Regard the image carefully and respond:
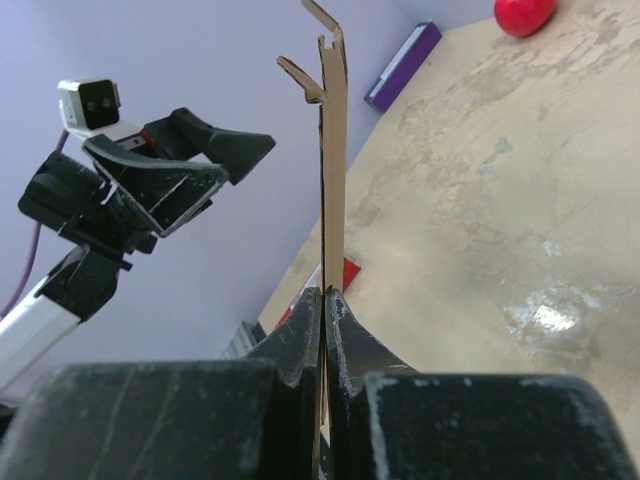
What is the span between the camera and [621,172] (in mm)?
378

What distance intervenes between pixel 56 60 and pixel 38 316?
0.435 m

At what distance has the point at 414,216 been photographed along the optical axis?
590mm

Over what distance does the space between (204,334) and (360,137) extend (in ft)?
1.763

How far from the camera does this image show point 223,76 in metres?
0.710

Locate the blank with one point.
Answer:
[331,160]

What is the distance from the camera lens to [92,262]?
40.0 centimetres

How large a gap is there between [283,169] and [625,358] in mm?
642

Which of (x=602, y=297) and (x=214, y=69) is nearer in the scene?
(x=602, y=297)

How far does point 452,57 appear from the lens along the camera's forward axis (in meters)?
0.709

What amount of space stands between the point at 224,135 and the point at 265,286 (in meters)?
0.508

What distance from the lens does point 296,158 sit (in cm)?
80.8

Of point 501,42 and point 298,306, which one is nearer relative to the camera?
point 298,306

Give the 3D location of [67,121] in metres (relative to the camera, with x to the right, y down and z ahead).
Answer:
(-0.239, -0.114, 0.356)

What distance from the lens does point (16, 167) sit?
0.626 m

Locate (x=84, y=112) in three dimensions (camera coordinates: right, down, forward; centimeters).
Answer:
(-21.7, -11.9, 34.7)

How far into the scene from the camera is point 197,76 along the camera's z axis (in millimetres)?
693
